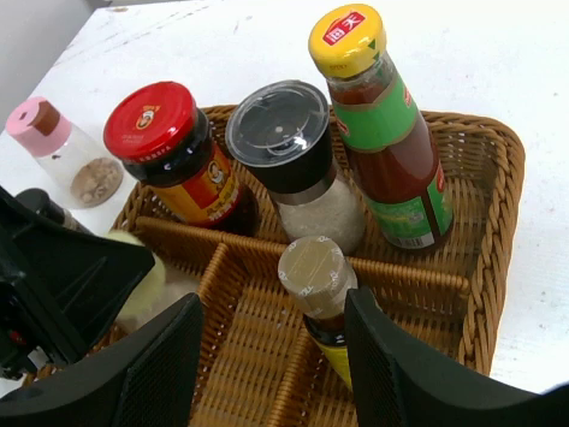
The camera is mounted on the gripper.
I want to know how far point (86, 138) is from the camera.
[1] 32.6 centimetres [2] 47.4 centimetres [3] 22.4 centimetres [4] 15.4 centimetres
2

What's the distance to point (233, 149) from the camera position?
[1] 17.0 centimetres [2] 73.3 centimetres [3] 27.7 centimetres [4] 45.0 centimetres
3

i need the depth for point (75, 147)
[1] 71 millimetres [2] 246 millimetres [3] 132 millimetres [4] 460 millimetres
4

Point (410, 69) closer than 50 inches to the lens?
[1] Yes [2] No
1

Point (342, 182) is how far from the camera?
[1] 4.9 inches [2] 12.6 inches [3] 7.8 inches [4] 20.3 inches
2

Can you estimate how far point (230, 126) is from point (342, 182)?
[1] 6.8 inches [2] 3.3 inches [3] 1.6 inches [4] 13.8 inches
2

